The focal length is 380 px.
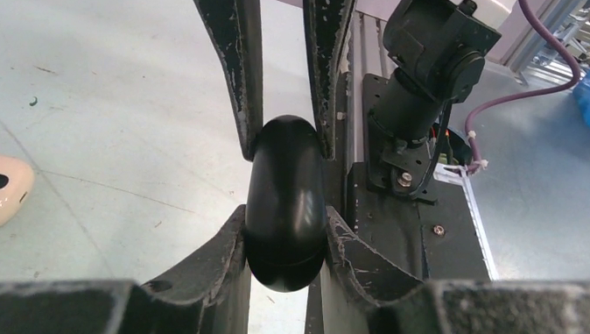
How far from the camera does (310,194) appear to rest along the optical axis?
11.2cm

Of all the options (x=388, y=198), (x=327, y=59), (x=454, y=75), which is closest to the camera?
(x=327, y=59)

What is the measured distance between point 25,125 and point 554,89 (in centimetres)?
51.8

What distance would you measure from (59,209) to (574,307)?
28.8 cm

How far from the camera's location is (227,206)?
293 mm

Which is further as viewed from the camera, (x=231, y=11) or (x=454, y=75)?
(x=454, y=75)

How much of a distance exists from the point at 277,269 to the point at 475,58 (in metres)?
0.272

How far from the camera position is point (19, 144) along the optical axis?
281 mm

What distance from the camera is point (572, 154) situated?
1.641 ft

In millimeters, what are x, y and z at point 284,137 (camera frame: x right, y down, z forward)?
(-3, -10, 130)

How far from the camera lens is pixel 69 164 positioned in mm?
280

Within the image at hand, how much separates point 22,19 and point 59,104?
143mm

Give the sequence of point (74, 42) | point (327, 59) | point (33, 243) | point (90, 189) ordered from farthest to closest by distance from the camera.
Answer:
1. point (74, 42)
2. point (90, 189)
3. point (33, 243)
4. point (327, 59)

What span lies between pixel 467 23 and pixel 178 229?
10.46 inches

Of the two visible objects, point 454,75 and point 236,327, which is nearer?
point 236,327

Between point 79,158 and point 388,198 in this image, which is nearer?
point 79,158

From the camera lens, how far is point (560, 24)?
0.609m

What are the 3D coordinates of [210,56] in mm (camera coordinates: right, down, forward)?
(-97, -126, 431)

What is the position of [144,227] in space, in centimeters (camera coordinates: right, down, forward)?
(-10.5, 4.2, 26.2)

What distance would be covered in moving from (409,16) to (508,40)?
0.423 m

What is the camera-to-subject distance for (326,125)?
5.19 inches

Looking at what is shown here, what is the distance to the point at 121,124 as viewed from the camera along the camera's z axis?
0.322 meters

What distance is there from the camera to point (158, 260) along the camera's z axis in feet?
0.815
